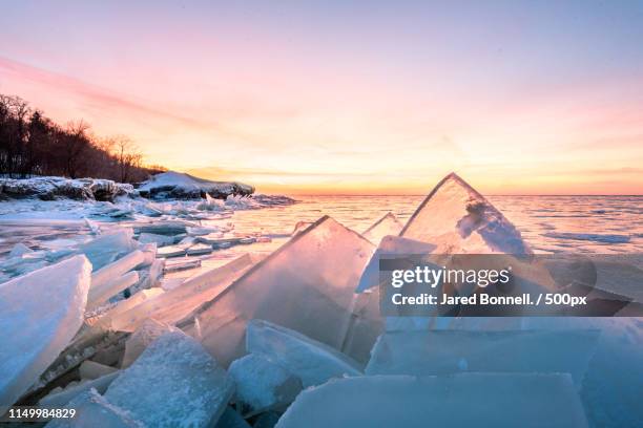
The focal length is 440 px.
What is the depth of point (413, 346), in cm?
115.4
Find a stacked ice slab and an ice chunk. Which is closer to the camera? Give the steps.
Stacked ice slab: at (290, 291), depth ≈ 161.1 cm
Ice chunk: at (483, 351), depth ≈ 111.9 cm
Depths: 111.9 < 161.1
Answer: ice chunk
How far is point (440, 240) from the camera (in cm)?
154.5
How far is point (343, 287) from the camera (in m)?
1.651
